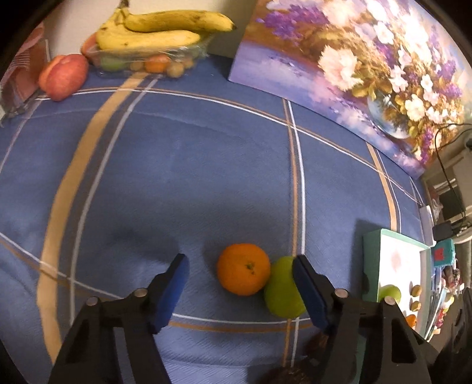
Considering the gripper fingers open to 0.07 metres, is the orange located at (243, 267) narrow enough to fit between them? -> Yes
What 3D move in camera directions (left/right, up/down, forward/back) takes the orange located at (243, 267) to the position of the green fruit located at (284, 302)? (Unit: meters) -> right by 0.028, then down by 0.027, then back by 0.002
